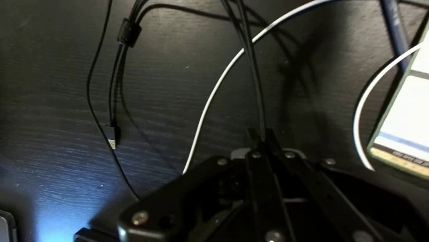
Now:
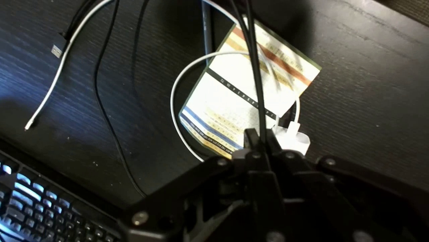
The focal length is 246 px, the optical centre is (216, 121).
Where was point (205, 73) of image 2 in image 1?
[409, 77]
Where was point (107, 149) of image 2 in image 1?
hidden
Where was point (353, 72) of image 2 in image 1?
out of view
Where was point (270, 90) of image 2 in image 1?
out of view
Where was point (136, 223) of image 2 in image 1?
on the gripper
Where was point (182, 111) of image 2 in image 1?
[374, 141]
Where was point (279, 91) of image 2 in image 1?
out of view
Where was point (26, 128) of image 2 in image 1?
hidden
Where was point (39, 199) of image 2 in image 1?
out of view
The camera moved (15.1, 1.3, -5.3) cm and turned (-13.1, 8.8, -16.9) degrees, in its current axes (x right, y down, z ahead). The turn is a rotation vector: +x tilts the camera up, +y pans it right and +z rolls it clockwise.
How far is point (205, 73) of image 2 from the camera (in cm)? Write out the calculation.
In image 1: (409, 77)
Lens distortion: small
With the camera's turn undone = (409, 77) rotated by (13.1, -8.8, 16.9) degrees = (372, 75)
Shift in x = 372 - 205 = 167 px
Pixels from centre = 372 - 216 = 156 px
Depth = (focal length * move right - pixels from centre * move ahead) / shift = (246 * 15.1 - 156 * (-5.3)) / 167 = (3714.6 - (-826.8)) / 167 = 4541.4 / 167 = 27.2 cm
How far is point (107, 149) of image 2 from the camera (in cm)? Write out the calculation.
In image 1: hidden, so can't triangulate
Depth ~ 36.4 cm
